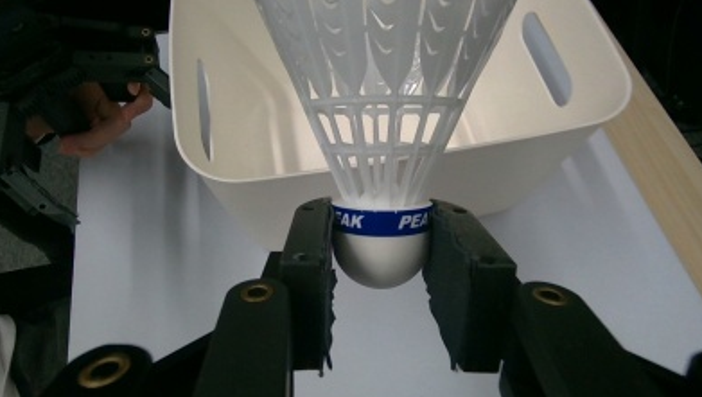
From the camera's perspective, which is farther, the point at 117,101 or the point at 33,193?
the point at 117,101

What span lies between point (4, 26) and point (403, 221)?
0.27 m

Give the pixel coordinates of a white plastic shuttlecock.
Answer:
(383,121)

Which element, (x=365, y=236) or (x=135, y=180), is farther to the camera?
(x=135, y=180)

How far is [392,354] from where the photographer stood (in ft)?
0.99

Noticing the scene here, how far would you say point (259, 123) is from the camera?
0.37 meters

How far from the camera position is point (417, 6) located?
69 millimetres

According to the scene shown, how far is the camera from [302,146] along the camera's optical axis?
373 mm

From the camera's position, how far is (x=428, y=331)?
1.015ft

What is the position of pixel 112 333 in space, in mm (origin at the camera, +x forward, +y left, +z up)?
(301, 189, -107)

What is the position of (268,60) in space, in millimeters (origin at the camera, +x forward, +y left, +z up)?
(362, 77, 129)

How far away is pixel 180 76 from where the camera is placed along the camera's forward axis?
0.23m

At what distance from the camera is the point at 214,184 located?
20.0 centimetres

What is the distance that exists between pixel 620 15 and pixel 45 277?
5.183 feet

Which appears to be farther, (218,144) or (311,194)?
(218,144)

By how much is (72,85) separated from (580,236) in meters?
0.41

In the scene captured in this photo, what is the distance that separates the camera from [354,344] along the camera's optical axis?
11.95 inches

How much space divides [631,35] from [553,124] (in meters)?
1.25

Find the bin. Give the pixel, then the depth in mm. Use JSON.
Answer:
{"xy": [483, 180], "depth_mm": 261}
